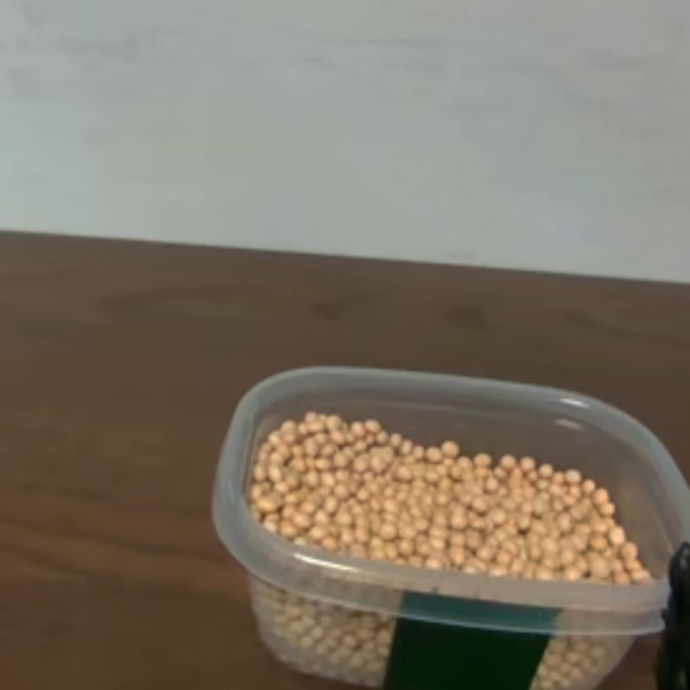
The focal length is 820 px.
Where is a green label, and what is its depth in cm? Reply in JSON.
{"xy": [460, 668], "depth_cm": 26.4}
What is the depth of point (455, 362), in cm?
48.7
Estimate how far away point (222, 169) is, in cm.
59.5
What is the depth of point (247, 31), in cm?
54.5
